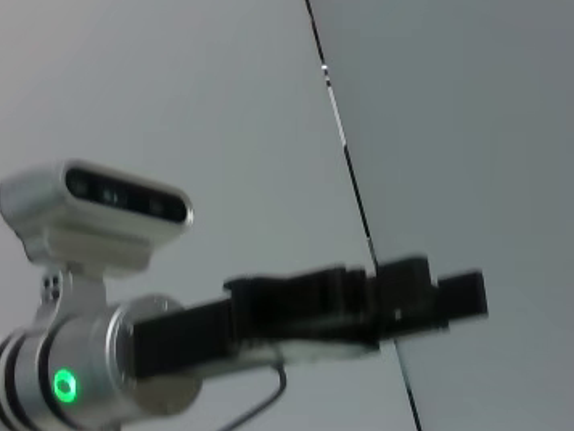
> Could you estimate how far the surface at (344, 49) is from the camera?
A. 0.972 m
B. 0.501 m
A
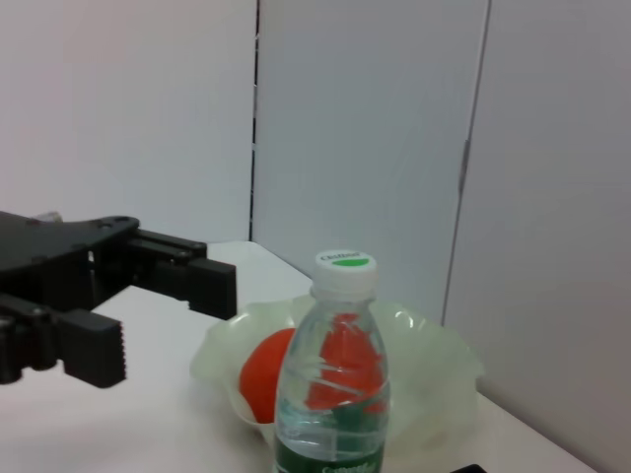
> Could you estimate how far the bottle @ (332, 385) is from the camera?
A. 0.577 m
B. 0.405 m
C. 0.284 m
C
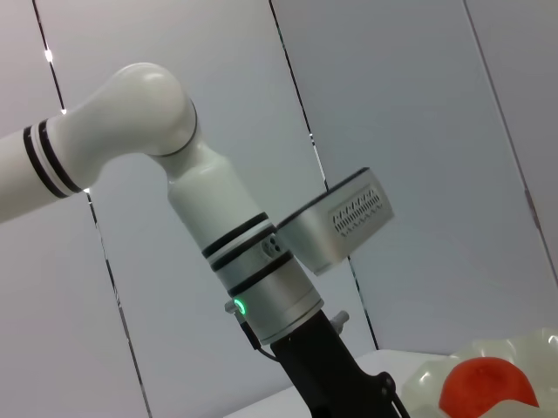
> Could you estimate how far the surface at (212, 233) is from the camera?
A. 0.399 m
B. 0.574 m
A
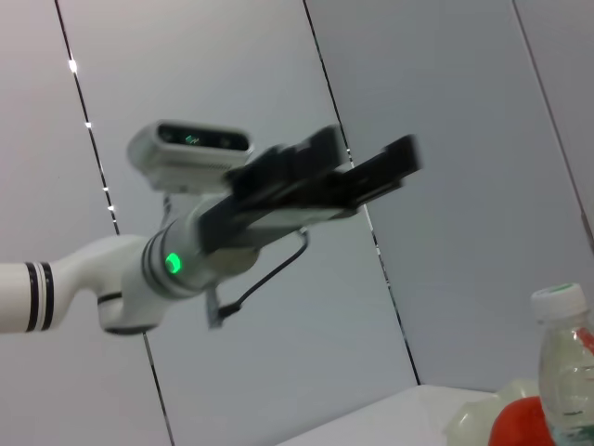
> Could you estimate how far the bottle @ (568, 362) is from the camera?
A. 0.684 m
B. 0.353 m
B
